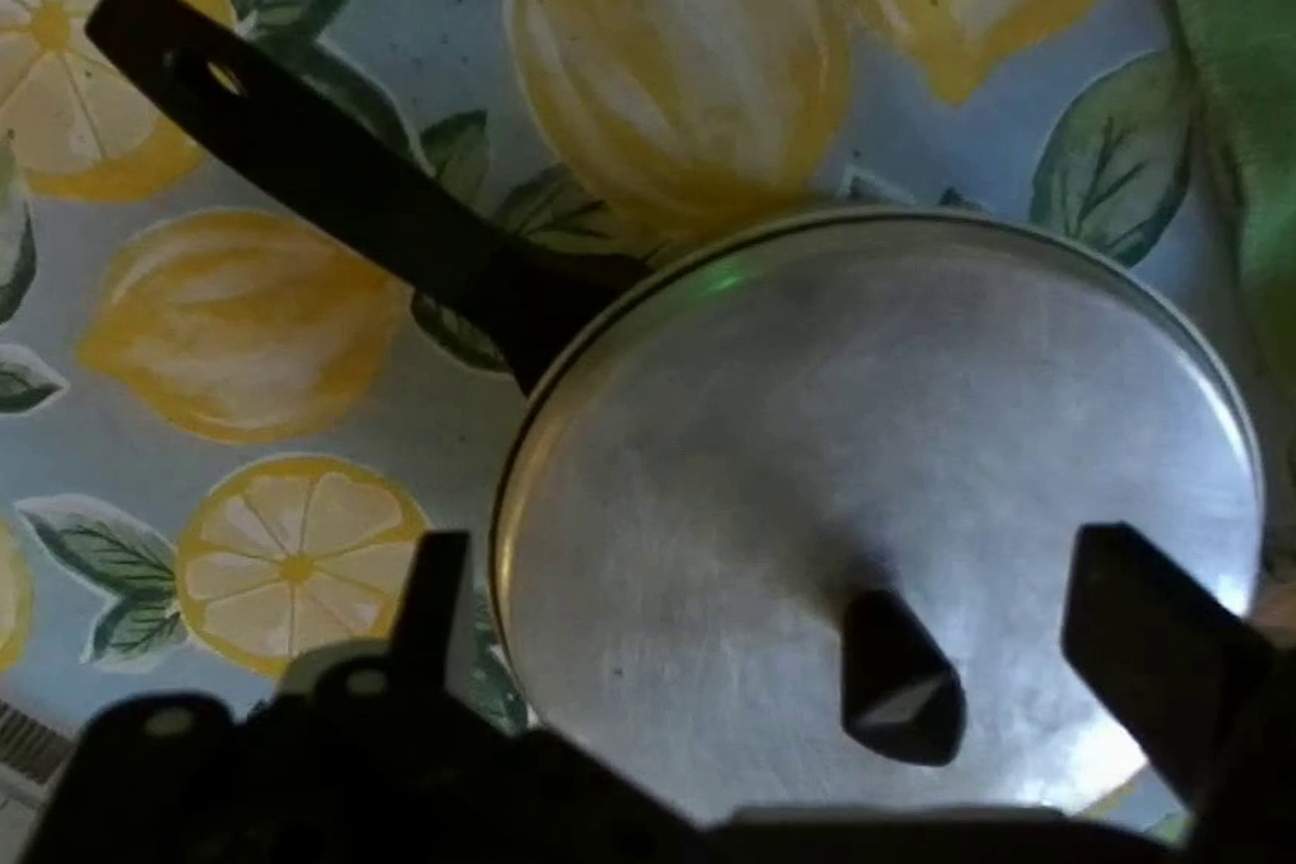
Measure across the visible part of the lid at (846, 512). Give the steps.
Physical size ≈ 14.9 cm
Edges: (498, 520), (1260, 503)
Apparent size = √((1260 - 498)² + (520 - 503)²) = 762 px
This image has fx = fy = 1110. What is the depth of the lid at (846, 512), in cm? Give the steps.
Depth = focal length × physical size / apparent size = 1110 × 14.9 / 762 = 21.7 cm
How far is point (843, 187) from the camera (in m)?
0.261
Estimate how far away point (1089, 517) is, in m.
0.216
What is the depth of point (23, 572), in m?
0.325
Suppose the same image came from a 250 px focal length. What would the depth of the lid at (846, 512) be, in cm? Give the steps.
Depth = focal length × physical size / apparent size = 250 × 14.9 / 762 = 4.9 cm
